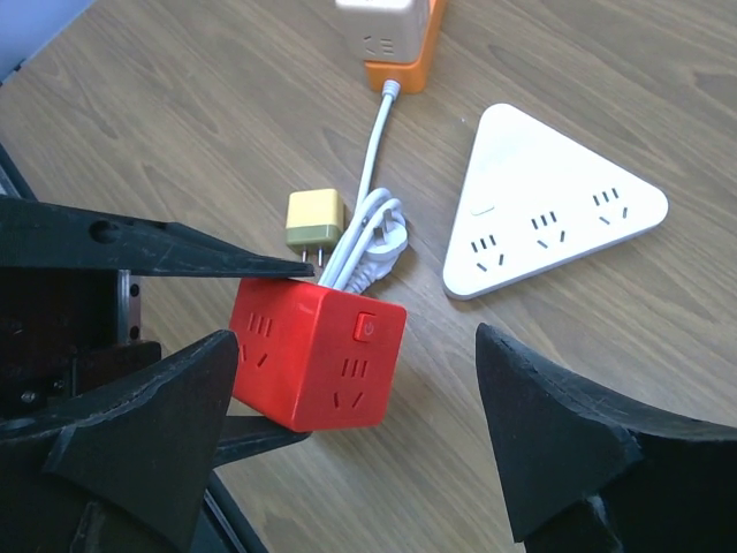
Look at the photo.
Operator: Is the pixel column number of the white triangular power strip at x=544, y=202 higher than that of the image's centre column?
Robot: Yes
Operator: Supposing the image were spun a quarter turn four times, would the white triangular power strip at x=544, y=202 lie to the right or left of the power button at x=364, y=333?
Robot: Right
